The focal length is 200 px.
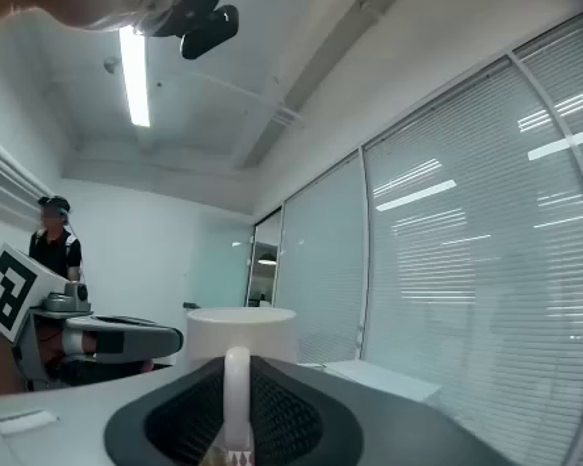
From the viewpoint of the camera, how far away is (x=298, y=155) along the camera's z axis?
8.074 ft

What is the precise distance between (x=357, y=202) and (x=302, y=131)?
1.523m

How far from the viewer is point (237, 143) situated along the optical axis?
125.28 inches

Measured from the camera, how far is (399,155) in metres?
1.236

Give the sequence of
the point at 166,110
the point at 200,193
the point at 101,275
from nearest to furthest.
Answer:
the point at 101,275 < the point at 166,110 < the point at 200,193

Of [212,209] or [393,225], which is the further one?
[212,209]

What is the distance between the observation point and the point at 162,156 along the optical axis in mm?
2963

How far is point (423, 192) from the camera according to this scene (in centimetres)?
105.3

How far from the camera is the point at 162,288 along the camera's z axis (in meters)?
2.413

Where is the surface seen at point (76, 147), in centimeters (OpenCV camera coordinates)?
(-366.7, -176.6, 218.0)

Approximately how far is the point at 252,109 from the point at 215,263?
233.9 centimetres

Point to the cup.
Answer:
[239,327]

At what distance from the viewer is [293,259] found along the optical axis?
2.036 meters

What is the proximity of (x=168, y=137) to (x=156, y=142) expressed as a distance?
291 millimetres

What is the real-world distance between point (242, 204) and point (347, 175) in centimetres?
227.4

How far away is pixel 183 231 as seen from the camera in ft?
9.169

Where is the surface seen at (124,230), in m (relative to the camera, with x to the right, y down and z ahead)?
(-2.492, -0.124, 2.331)

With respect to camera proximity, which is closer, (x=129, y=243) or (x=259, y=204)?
(x=129, y=243)
